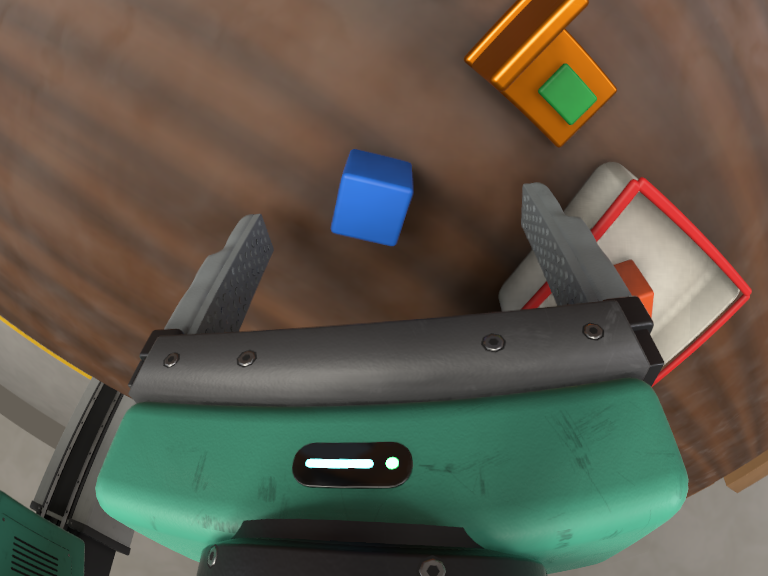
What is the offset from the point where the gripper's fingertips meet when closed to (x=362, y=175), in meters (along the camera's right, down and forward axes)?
(-0.011, -0.012, -0.019)

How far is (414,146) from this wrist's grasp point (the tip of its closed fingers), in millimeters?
33

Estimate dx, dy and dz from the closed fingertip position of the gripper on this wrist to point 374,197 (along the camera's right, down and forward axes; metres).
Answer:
(-0.007, -0.004, -0.015)

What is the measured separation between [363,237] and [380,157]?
0.119ft

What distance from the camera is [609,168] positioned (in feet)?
0.493

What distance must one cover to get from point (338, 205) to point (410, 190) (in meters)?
0.029

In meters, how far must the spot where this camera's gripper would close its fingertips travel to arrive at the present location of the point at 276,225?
0.065

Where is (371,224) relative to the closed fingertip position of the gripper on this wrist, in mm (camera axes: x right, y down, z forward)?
(-8, 5, -7)

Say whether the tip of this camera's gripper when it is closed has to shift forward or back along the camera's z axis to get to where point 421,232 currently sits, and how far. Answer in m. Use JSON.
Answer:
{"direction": "forward", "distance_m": 0.029}

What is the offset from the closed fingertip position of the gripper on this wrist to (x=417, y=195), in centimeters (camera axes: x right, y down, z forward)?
(1.3, -1.3, 1.6)

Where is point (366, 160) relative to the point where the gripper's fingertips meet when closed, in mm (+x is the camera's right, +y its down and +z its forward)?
(-10, -22, -7)

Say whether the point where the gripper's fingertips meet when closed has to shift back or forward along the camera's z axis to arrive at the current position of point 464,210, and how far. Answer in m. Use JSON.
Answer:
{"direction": "forward", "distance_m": 0.020}

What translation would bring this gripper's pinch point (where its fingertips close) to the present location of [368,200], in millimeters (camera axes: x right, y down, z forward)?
(-9, -3, -14)

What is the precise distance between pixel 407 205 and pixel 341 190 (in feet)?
0.086

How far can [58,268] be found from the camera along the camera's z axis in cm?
21.6

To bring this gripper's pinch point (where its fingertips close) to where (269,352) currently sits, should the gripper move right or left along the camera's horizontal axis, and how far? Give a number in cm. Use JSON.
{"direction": "left", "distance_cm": 2.7}

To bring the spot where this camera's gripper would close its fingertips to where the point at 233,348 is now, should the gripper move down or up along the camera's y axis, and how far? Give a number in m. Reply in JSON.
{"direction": "down", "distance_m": 0.044}

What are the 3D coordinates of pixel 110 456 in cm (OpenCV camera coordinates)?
(-5.5, 3.4, 6.0)

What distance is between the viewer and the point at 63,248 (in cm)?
20.4

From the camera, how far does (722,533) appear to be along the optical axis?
203.2cm
